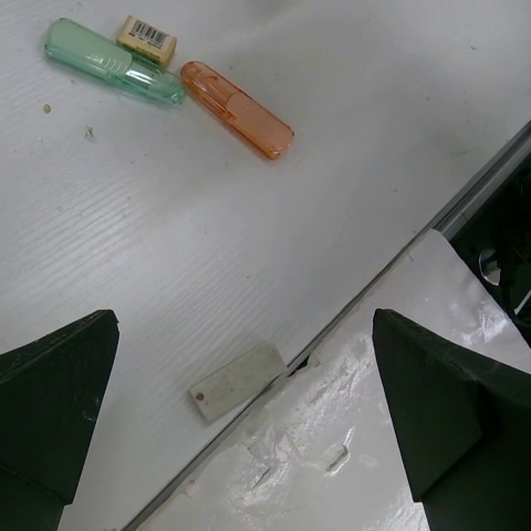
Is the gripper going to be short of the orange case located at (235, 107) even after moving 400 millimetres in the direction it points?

Nope.

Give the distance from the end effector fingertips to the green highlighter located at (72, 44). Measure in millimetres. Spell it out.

Two hundred eight millimetres.

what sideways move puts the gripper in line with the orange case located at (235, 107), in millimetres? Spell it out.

Left by nine millimetres.

